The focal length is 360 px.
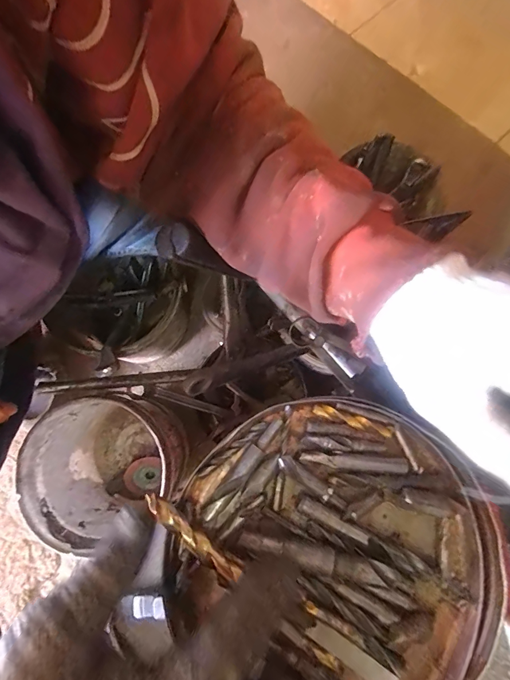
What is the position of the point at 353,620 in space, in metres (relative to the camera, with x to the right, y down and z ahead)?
(0.061, 0.174, 0.226)

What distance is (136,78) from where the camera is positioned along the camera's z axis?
0.211 meters

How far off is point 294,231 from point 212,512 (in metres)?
0.186

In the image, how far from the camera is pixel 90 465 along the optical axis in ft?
2.014

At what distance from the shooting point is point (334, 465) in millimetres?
248

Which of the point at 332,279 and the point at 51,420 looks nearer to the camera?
the point at 332,279

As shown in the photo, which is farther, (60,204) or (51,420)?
(51,420)

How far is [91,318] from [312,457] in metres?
0.548

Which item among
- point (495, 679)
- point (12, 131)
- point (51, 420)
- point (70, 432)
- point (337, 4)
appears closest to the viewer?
point (12, 131)

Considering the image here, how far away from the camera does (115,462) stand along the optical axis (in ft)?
2.054

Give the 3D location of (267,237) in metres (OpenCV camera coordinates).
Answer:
(0.008, -0.069, 0.246)

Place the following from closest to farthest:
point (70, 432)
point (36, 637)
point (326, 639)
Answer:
point (36, 637)
point (326, 639)
point (70, 432)

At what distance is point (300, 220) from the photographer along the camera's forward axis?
0.225 m

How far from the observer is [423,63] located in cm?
73.7

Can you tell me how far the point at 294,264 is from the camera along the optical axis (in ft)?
0.774

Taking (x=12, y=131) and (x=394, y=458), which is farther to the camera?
(x=394, y=458)

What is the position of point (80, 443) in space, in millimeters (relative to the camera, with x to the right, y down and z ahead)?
(-285, 169, 595)

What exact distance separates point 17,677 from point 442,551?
0.811 feet

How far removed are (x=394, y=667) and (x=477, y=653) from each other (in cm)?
5.7

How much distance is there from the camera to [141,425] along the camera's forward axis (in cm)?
64.3

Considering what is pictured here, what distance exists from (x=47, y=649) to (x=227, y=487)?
0.114 m

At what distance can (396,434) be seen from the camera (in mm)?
260

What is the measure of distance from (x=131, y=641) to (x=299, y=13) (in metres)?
1.059
